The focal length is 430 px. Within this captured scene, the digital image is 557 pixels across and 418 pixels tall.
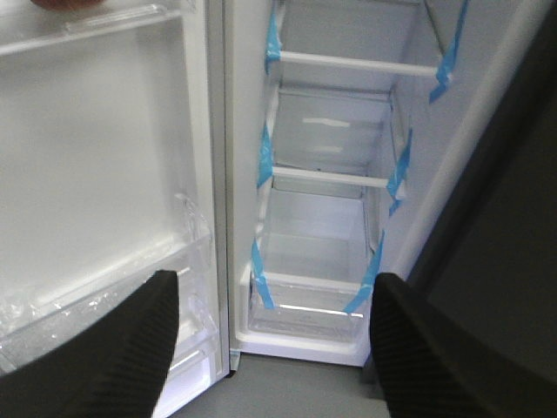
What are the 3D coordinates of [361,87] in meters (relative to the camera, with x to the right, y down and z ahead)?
(0.212, -0.269, 1.091)

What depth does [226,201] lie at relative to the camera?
0.67 meters

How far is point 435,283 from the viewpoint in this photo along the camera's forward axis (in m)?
0.76

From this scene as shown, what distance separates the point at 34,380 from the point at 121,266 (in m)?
0.56

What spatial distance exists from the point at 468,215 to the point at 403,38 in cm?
50.1

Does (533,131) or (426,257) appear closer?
(533,131)

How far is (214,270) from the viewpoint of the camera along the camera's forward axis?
73.4cm

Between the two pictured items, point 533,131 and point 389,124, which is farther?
point 389,124

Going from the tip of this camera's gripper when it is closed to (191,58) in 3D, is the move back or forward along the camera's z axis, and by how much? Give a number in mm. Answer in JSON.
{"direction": "forward", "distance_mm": 312}

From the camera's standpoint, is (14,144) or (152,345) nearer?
(152,345)

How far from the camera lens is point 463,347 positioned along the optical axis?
0.08 metres

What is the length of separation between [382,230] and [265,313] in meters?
0.36

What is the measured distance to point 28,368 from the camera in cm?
7.0

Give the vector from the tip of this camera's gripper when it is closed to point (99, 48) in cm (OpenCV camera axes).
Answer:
(-16.5, -16.5, 28.3)

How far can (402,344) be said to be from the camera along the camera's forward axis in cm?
9.7

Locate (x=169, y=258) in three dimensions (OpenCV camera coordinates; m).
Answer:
(-0.146, 0.087, 0.583)

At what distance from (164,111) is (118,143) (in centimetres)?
6.1

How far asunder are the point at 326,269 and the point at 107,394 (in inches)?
48.61

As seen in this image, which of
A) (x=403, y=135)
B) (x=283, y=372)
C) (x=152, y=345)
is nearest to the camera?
(x=152, y=345)

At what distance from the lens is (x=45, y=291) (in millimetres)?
543

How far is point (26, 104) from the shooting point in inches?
15.61

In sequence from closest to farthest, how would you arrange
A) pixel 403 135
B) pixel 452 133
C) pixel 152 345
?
pixel 152 345 → pixel 452 133 → pixel 403 135

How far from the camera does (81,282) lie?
1.867 ft

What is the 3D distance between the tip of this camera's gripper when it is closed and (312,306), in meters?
0.96

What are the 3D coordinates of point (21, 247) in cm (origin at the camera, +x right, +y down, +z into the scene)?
(-28.7, 6.1, 48.8)

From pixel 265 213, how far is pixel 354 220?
10.74 inches

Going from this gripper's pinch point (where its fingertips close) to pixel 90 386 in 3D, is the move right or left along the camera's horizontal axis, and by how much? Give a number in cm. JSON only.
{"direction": "left", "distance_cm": 2.8}
